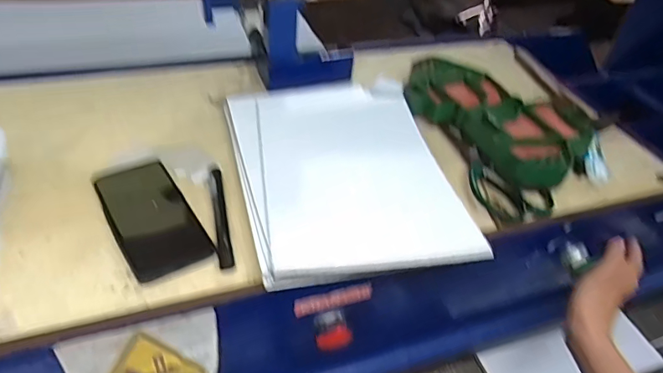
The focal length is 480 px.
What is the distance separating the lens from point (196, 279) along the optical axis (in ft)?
1.45

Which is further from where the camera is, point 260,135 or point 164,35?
point 164,35

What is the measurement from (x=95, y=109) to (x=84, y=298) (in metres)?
0.29

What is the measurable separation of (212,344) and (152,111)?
32.5 cm

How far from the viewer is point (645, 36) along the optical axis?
96.1cm

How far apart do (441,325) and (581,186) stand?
9.60 inches

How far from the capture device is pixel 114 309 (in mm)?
419

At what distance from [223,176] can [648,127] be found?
80.9cm

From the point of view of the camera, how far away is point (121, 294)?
0.43m

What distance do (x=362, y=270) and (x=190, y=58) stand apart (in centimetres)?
127.9

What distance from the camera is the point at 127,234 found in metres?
0.47

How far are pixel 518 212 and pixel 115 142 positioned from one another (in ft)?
1.58

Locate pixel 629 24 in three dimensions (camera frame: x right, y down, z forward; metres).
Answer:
(0.614, -0.333, 0.995)

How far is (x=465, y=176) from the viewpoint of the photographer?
1.875 feet

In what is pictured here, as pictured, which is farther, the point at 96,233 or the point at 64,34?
the point at 64,34

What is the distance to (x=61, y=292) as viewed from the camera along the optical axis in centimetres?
42.4

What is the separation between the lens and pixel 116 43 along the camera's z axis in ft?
5.07

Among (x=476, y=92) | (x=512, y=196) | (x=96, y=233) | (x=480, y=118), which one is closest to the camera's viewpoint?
(x=96, y=233)

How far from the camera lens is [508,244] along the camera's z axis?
1.809 feet

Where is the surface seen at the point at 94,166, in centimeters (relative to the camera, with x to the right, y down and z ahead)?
(-27.1, -2.2, 55.2)

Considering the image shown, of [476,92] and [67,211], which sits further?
[476,92]

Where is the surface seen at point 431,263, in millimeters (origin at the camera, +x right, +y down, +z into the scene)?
(90, 70, 436)

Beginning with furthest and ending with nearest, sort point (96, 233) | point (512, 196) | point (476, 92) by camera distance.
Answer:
point (476, 92) → point (512, 196) → point (96, 233)
